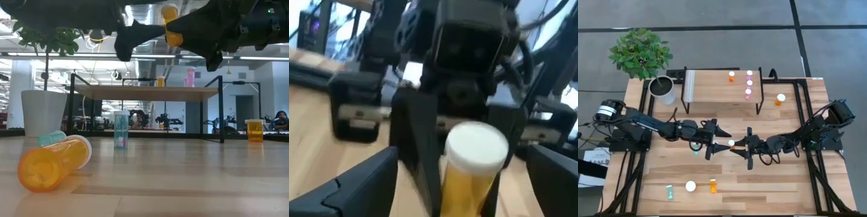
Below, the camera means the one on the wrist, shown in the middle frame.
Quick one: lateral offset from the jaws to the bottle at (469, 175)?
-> 0.002m right
